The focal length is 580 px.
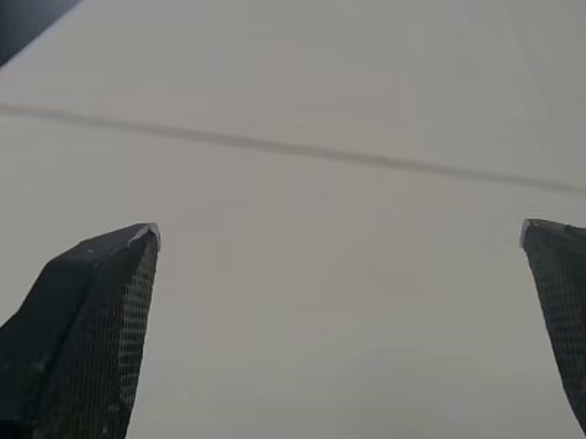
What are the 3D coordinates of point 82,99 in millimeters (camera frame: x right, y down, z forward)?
(-98, -55, 265)

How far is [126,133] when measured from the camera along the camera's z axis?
246 millimetres

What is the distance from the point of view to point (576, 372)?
0.277 ft

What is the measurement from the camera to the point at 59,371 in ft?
0.207

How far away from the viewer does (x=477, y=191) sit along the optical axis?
218 mm

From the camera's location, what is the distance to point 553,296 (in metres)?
0.092

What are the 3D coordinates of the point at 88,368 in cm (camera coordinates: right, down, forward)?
(-2.4, 1.8, 7.0)

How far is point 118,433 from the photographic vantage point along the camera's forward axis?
80 mm

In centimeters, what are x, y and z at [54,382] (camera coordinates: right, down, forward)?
(-2.5, 1.7, 6.2)

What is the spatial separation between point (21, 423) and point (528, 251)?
8.2cm

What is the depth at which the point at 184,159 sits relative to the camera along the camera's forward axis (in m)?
0.232

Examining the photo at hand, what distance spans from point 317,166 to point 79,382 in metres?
0.172

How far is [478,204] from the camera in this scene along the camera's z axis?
0.693 feet

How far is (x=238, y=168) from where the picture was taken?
0.753 ft
